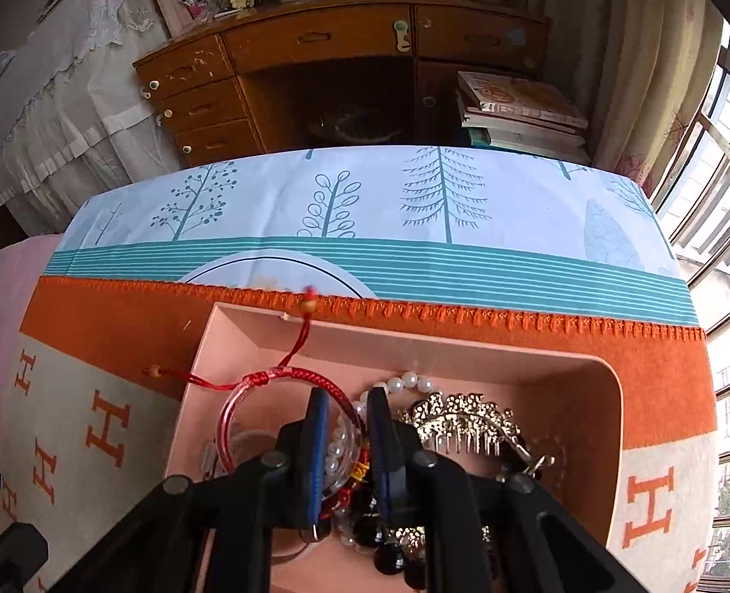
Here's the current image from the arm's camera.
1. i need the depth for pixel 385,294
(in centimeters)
That's 18.2 cm.
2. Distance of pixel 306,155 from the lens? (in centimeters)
Approximately 25.9 cm.
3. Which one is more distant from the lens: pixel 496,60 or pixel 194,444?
Farther: pixel 496,60
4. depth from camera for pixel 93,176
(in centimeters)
Around 88.0 cm.
